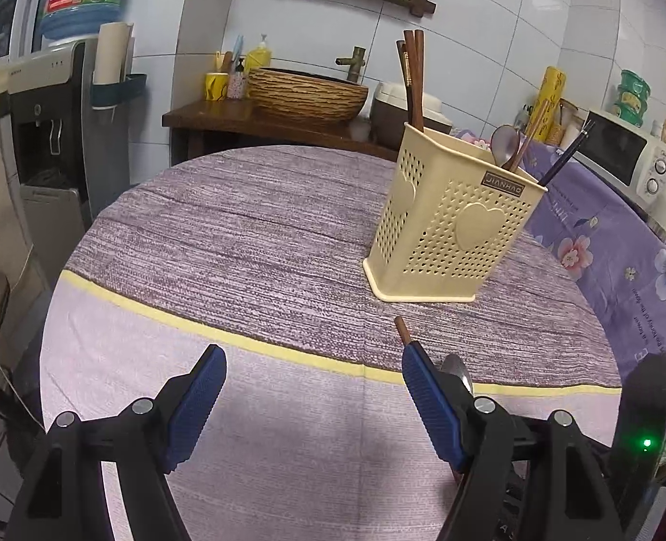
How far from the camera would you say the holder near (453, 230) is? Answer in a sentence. The z-distance from the camera to the holder near (453, 230) is 23.9cm.
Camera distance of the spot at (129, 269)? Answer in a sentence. From the lens, the spot at (129, 269) is about 22.9cm away.
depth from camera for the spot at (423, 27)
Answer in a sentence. The distance between the lens and the spot at (423, 27) is 85.9cm.
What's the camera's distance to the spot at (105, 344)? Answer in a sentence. The spot at (105, 344) is at a depth of 16.9cm.
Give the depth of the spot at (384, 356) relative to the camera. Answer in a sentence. The depth of the spot at (384, 356) is 23.4cm.
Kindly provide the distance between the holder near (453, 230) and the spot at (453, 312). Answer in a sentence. A string stretched from the holder near (453, 230) to the spot at (453, 312) would measure 10.0cm.
